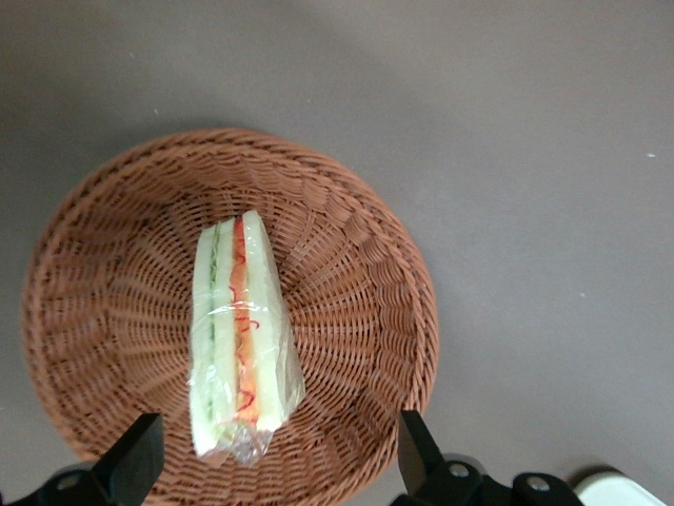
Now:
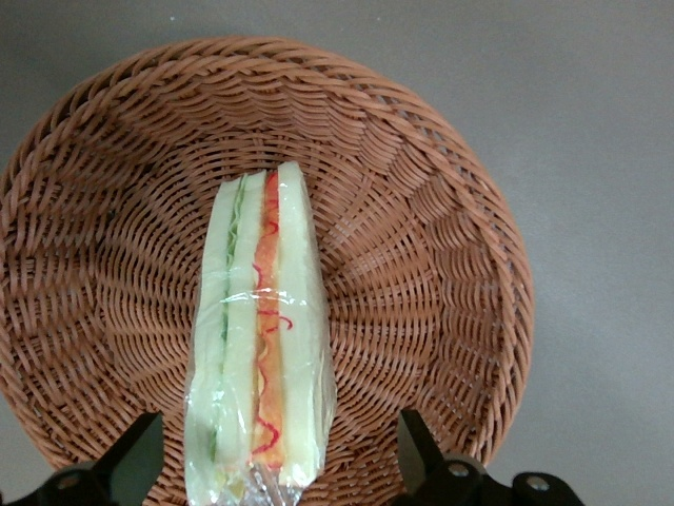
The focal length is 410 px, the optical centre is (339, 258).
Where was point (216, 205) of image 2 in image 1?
[199, 246]
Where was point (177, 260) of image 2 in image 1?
[172, 291]
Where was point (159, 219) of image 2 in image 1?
[156, 260]
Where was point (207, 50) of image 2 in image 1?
[185, 140]
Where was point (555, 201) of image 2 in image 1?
[454, 220]
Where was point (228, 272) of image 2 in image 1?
[211, 293]
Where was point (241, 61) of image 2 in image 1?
[210, 146]
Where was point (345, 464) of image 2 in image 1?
[318, 441]
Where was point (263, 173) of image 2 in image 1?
[232, 220]
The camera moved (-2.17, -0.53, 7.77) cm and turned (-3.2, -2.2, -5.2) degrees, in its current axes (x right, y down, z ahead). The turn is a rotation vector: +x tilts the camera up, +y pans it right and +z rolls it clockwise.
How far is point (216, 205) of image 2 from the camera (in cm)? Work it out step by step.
Match in image 1: (199, 246)
Lens distortion: small
Corrected for the turn = (199, 246) rotated by (3.2, 2.2, 5.2) degrees = (218, 211)
Parallax in y = 211 - 205 = 6 px, too small to triangulate
Estimated depth ≈ 19.8 cm
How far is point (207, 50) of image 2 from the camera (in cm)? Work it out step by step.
Match in image 1: (185, 140)
Lens distortion: small
Corrected for the turn = (185, 140) rotated by (3.2, 2.2, 5.2) degrees = (212, 104)
Parallax in y = 104 - 50 = 54 px
Pixels from centre = 104 - 258 = -154 px
Depth = (focal length · move down - pixels from centre · move ahead) / parallax = (410 · (-0.53) - (-154) · 7.77) / 54 = (-217.3 - (-1196.58)) / 54 = 979.28 / 54 = 18.1 cm
